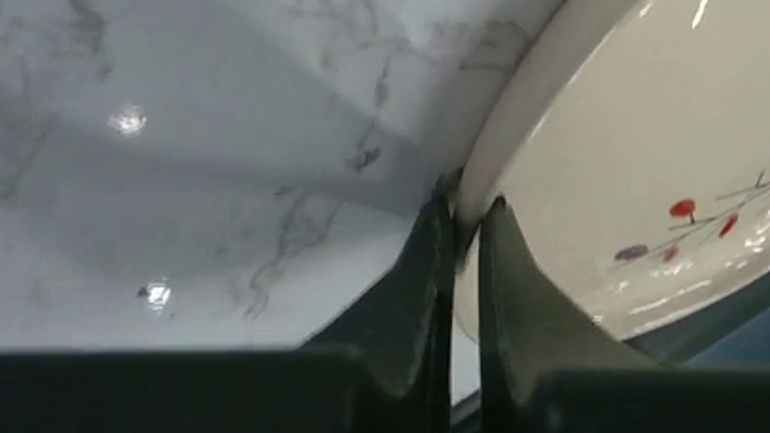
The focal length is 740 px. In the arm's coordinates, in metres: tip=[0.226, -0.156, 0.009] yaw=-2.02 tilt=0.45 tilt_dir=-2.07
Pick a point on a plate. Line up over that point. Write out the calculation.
Plate: pixel (769, 103)
Going straight down, the gripper lands at: (457, 198)
Offset right in the image ≈ 0.080 m
Offset up in the image ≈ -0.006 m (measured parallel to the ground, though from here the point appears above the landing spot)
Image right, in the arm's axes = (cos(yaw), sin(yaw)) = (cos(-2.02), sin(-2.02)) = (-0.434, -0.901)
Image up, in the arm's axes = (-sin(yaw), cos(yaw)) = (0.901, -0.434)
Move = offset right × image right + offset up × image up = 0.080 × (-0.434, -0.901) + (-0.006) × (0.901, -0.434) = (-0.040, -0.069) m
Target = tip + move = (0.226, -0.156) + (-0.040, -0.069) = (0.186, -0.225) m
Distance to move = √((-0.040)² + (-0.069)²) = 0.080 m
Lined up already (within 0.02 m)? 0.080 ≥ 0.02, so no
